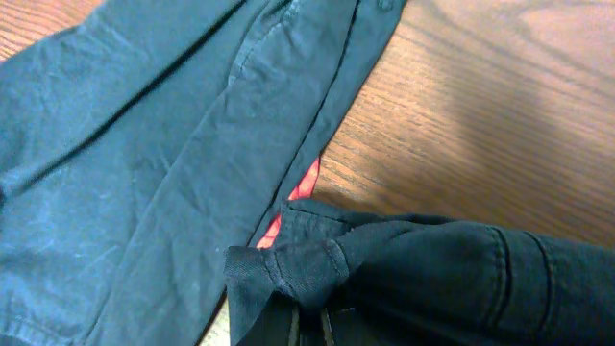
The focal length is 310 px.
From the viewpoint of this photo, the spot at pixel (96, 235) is nine inches away.
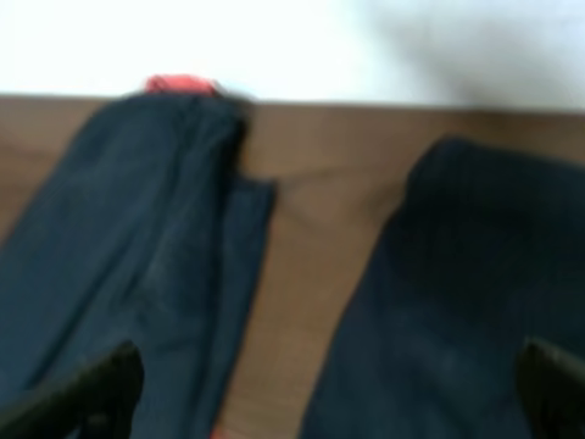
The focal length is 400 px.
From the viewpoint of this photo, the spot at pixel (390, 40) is eleven inches away.
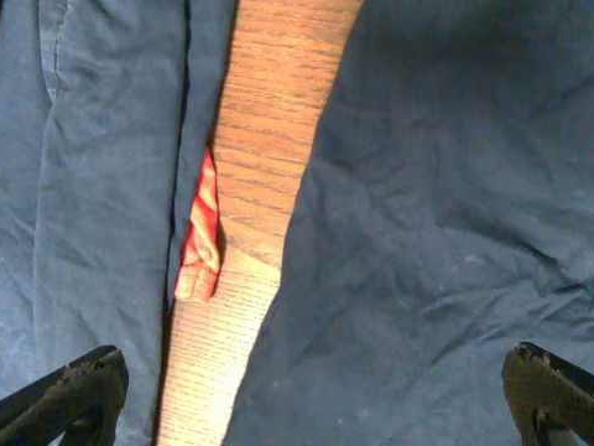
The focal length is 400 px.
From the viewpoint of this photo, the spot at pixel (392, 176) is nine inches away.
